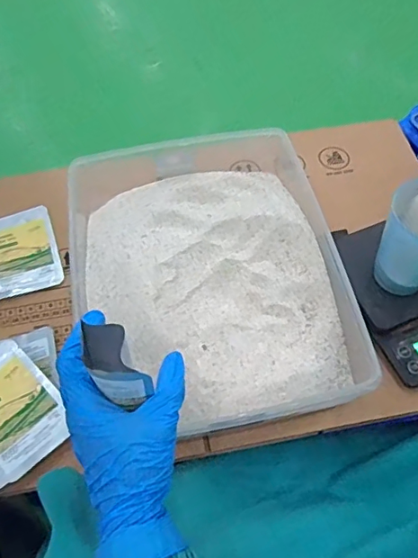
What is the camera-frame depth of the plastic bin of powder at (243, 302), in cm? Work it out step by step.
Edges: (184, 138), (246, 424)
True size parallel to the image plane ≈ 33.6 cm
Size in the image = √((246 - 184)² + (424 - 138)²) = 293 px
Focal length ≈ 510 px
Depth = focal length · true size / size in the image = 510 · 33.6 / 293 = 58.5 cm
